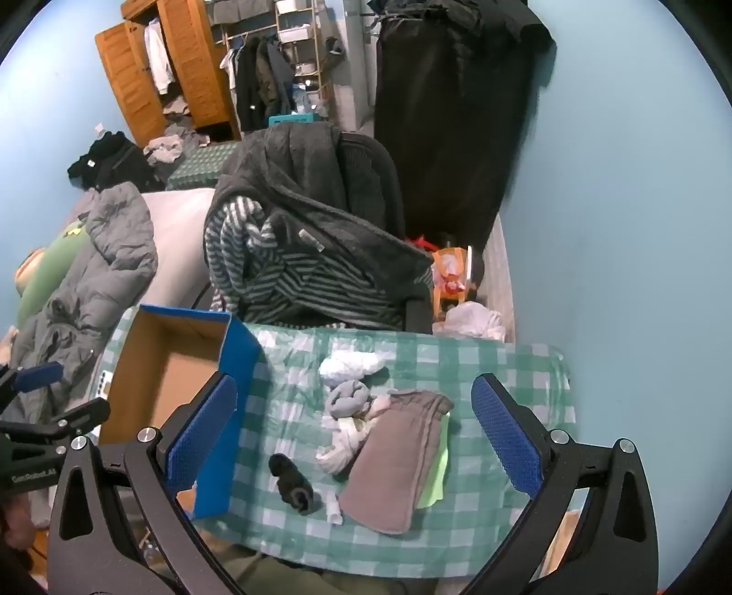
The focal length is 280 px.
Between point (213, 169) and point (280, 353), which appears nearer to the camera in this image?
point (280, 353)

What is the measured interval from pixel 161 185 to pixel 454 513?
95.46 inches

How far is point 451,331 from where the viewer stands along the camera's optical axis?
83.7 cm

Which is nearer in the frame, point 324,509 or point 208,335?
point 324,509

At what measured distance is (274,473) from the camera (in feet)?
1.09

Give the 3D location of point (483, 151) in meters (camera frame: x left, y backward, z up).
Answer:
(-0.444, -0.805, 0.495)

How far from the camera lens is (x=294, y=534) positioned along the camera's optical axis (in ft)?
0.97

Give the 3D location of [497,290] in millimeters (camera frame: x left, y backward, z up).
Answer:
(-529, -954, 21)

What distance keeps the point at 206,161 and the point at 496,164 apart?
1764mm

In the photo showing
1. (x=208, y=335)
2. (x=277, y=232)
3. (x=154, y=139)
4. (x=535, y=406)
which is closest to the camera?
(x=535, y=406)

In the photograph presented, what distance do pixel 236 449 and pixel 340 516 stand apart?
192 mm

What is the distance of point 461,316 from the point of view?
834 mm

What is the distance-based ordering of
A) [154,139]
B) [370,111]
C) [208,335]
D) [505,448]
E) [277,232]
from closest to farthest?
[505,448], [208,335], [277,232], [154,139], [370,111]

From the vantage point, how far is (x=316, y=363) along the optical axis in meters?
0.45

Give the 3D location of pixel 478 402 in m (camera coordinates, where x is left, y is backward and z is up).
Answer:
(-0.051, -0.102, -0.043)

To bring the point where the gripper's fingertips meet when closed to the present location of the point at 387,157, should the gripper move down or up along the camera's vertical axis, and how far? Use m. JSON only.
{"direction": "up", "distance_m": 0.295}

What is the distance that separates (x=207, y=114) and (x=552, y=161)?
2.47m

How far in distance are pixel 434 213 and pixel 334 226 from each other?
2.371 feet

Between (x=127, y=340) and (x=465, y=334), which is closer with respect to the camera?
(x=127, y=340)

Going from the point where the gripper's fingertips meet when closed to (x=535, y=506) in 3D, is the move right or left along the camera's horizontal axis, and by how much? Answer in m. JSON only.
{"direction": "right", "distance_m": 0.040}

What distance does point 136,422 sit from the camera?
1.209ft

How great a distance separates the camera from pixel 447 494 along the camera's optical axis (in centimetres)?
31.5

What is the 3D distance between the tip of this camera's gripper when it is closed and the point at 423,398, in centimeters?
24.4

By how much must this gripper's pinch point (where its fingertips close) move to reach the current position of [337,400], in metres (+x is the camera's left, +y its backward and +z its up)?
(0.024, -0.243, -0.108)

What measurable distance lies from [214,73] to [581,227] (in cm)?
241.2

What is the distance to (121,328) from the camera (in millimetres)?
512

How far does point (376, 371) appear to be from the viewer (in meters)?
0.43
